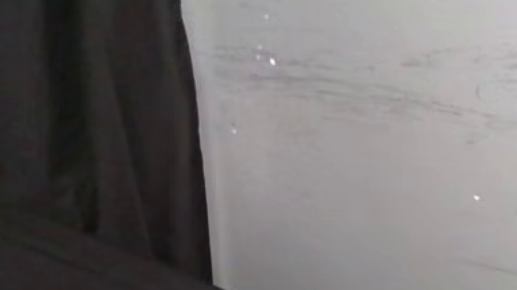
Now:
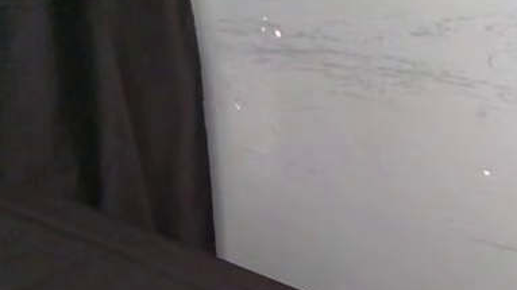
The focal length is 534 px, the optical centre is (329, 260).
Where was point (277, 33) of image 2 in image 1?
[272, 61]
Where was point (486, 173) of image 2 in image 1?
[476, 198]
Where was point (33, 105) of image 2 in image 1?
[33, 134]
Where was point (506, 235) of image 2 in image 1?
[496, 257]
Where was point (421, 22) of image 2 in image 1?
[411, 53]
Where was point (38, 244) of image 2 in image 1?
[41, 274]
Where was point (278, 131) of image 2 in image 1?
[273, 155]
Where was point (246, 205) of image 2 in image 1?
[242, 226]
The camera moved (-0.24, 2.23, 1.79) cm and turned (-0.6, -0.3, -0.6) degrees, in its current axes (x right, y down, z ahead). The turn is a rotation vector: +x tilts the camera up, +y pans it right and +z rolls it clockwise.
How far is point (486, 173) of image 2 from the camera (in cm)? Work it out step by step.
Match in image 1: (476, 198)
Lens distortion: small
Without the rotation = (476, 198) rotated by (0.6, 0.3, 0.6) degrees = (480, 194)
Shift in y = 194 − 173 = 21 px
Pixels from centre = 194 − 260 = -66 px
Depth = (focal length × move down − pixels from centre × move ahead) / shift = (534 × 2.23 − (-66) × 1.79) / 21 = (1190.82 − (-118.14)) / 21 = 1308.96 / 21 = 62.3 cm
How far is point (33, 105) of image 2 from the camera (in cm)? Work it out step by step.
Match in image 1: (33, 134)
Lens distortion: small
Without the rotation = (33, 134) rotated by (0.6, 0.3, 0.6) degrees = (37, 125)
Shift in y = 125 − 105 = 20 px
Pixels from centre = 125 − 260 = -135 px
Depth = (focal length × move down − pixels from centre × move ahead) / shift = (534 × 2.23 − (-135) × 1.79) / 20 = (1190.82 − (-241.65)) / 20 = 1432.47 / 20 = 71.6 cm
